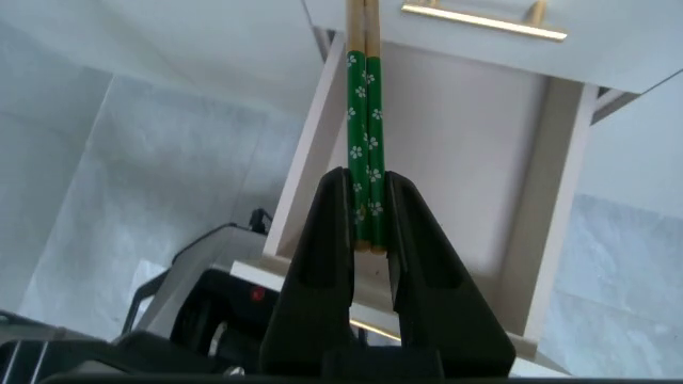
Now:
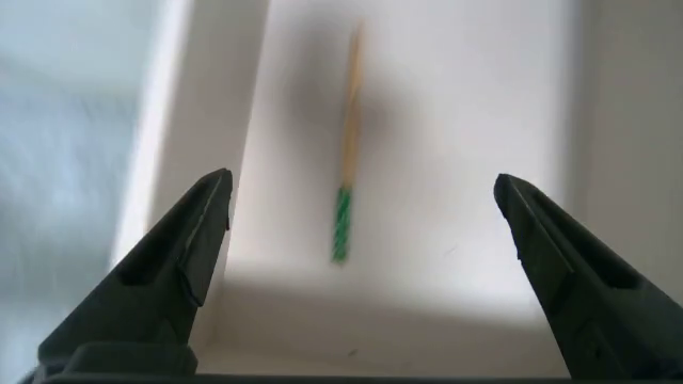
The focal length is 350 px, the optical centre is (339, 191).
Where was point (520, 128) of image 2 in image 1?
[502, 160]
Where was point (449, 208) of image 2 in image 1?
[451, 201]
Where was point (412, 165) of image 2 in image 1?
[432, 172]
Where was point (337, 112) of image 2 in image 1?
[392, 134]
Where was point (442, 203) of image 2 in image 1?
[447, 198]
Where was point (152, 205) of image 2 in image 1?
[297, 170]
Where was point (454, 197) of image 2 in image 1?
[455, 195]
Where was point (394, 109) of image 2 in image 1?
[427, 137]
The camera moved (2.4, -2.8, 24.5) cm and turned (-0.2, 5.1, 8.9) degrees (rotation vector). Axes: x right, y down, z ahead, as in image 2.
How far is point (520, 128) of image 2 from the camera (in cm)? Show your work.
Match in image 1: (502, 160)
Lens distortion: small
Corrected for the turn = (502, 160) rotated by (0.2, -5.1, -8.9) degrees = (459, 138)
Shift in x = 459 − 520 = -61 px
Pixels from centre = 459 − 339 = 120 px
Depth = (focal length × move right − pixels from centre × move ahead) / shift = (350 × 2.4 − 120 × 24.5) / (-61) = (840 − 2940) / (-61) = -2100 / (-61) = 34.4 cm
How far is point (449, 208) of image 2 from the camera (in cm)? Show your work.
Match in image 1: (451, 201)
Lens distortion: small
Corrected for the turn = (451, 201) rotated by (0.2, -5.1, -8.9) degrees = (418, 185)
Shift in x = 418 − 449 = -31 px
Pixels from centre = 418 − 339 = 79 px
Depth = (focal length × move right − pixels from centre × move ahead) / shift = (350 × 2.4 − 79 × 24.5) / (-31) = (840 − 1935.5) / (-31) = -1095.5 / (-31) = 35.3 cm
